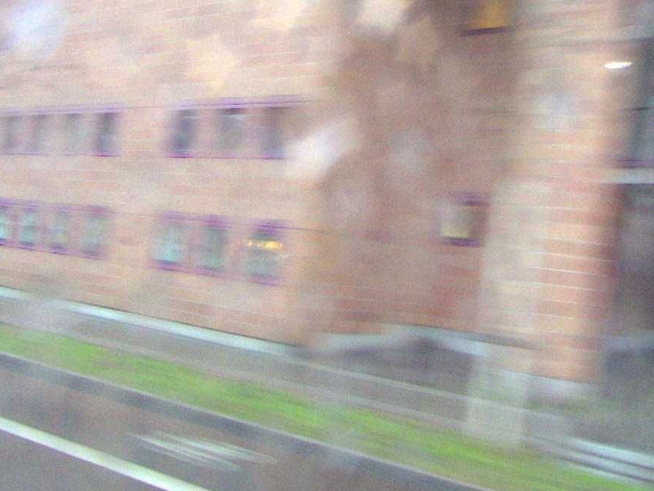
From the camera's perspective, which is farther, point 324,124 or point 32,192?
point 32,192

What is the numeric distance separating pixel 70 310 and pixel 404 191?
7383 millimetres

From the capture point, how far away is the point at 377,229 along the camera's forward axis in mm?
13520

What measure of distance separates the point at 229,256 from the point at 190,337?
1653 mm

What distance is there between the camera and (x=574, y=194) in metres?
9.63

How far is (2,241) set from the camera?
1815cm

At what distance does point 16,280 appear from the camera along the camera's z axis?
57.6 ft

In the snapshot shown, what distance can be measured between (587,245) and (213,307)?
666cm

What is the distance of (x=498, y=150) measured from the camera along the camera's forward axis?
14022 mm

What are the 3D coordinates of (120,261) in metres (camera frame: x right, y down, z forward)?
(-3.97, 0.33, 15.22)

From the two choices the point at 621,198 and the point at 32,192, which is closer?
the point at 621,198

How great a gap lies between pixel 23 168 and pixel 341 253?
8676 mm

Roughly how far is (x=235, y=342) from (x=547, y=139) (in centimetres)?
624

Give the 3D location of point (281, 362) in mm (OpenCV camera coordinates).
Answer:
(-703, 1781, 11853)

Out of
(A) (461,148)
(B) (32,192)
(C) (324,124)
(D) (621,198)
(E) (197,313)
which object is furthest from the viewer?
(B) (32,192)

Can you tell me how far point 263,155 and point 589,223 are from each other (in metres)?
5.72

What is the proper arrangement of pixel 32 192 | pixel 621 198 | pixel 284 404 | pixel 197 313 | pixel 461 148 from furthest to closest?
pixel 32 192 → pixel 621 198 → pixel 461 148 → pixel 197 313 → pixel 284 404

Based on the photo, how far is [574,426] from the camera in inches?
337

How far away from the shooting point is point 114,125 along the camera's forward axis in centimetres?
1795

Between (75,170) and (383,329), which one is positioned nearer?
(383,329)

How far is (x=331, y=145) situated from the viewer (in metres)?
12.4

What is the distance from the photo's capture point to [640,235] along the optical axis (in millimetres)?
16420

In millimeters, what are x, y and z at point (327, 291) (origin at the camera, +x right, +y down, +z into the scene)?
(32, 740, 12607)
